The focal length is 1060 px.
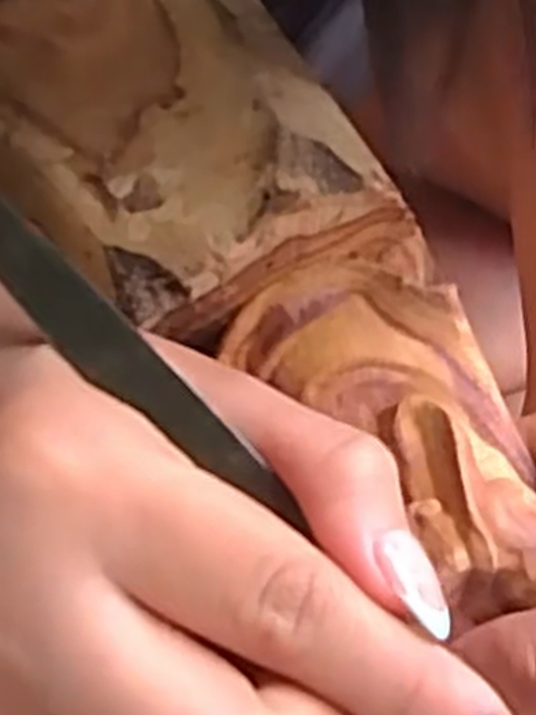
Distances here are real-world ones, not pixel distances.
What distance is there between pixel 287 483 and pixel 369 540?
0.017 m

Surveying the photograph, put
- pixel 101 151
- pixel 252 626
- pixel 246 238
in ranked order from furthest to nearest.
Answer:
pixel 101 151
pixel 246 238
pixel 252 626

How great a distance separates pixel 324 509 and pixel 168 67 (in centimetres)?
12.7

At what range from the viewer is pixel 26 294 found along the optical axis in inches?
7.27

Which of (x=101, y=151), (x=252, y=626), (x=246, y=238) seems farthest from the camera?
(x=101, y=151)

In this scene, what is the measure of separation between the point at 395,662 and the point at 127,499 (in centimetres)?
4.8

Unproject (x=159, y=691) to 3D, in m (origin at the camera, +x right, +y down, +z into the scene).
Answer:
(-0.016, 0.048, 0.156)

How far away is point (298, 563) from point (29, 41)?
171 mm

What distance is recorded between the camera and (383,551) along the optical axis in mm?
171

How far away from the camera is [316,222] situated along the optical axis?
231mm

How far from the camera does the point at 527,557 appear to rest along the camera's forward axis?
20.7cm

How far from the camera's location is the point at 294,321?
0.236 meters

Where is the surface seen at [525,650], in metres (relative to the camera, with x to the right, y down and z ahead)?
(0.047, 0.053, 0.193)

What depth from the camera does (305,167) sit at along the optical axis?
9.06 inches

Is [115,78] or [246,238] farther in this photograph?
[115,78]

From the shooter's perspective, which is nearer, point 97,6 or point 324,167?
point 324,167

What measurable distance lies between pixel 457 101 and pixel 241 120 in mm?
109

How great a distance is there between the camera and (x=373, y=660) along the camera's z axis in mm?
163

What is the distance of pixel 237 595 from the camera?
0.528 feet

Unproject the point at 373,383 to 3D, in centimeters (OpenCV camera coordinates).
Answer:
(2.3, 0.6, 23.3)

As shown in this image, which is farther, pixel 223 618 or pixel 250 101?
pixel 250 101

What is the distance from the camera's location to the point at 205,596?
161 millimetres

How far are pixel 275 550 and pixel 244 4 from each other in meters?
0.150
